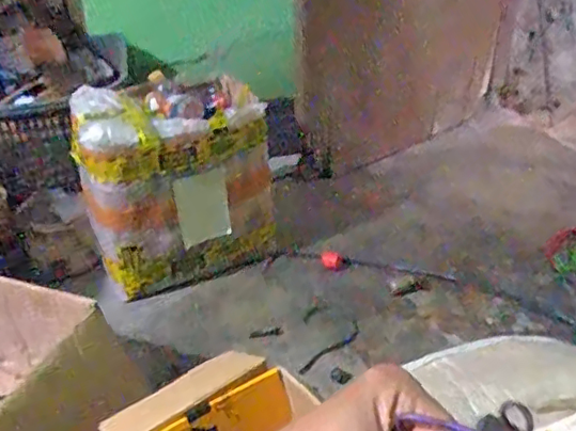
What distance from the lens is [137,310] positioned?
1199mm

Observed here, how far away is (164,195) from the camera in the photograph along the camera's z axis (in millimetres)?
1191

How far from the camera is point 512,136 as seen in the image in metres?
2.020

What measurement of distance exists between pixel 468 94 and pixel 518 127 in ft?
1.117

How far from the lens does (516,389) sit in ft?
2.693

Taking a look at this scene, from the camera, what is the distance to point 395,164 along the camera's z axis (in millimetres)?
1504

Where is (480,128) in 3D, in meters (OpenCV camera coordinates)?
(0.644, -0.292, 2.031)

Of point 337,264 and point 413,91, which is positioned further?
point 413,91

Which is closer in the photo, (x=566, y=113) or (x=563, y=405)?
(x=563, y=405)

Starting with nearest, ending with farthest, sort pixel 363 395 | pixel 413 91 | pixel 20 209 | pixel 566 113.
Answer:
pixel 363 395 < pixel 20 209 < pixel 413 91 < pixel 566 113

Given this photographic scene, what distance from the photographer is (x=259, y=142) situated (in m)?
1.184

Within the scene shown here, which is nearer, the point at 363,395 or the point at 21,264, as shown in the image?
the point at 363,395

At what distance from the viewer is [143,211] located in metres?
1.215

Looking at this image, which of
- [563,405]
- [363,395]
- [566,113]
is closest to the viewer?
[363,395]

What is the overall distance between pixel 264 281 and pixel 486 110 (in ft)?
3.754

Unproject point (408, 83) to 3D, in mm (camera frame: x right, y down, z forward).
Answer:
(338, -369, 1702)

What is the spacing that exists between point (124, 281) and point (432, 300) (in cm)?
59.8

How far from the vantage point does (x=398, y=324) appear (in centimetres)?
115.2

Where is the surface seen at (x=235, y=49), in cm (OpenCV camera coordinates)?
(-10.9, -34.5, 127.0)

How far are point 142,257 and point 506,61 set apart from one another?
4.409 feet

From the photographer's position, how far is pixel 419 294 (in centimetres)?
118.5

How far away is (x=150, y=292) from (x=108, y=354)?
20.3 centimetres

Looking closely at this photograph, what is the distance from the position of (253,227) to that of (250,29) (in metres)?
0.403
